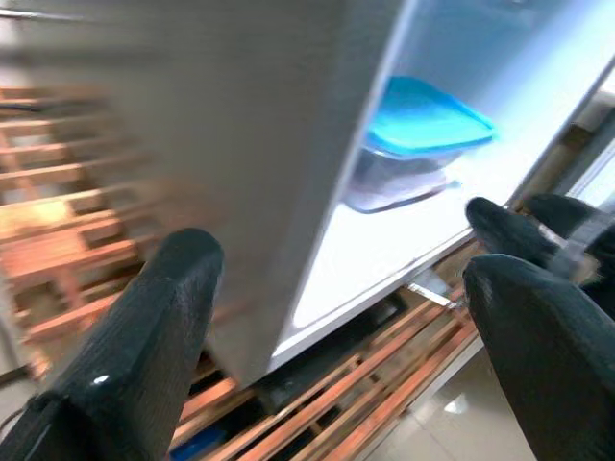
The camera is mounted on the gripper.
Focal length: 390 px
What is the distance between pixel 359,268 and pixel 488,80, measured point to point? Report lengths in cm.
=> Approx. 29.9cm
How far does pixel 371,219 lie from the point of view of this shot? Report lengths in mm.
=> Approx. 347mm
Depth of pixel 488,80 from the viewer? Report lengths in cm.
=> Approx. 44.3cm
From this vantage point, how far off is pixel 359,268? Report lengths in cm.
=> Approx. 29.7cm
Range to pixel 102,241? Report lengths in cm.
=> Approx. 29.6cm
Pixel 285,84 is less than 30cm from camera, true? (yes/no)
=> Yes
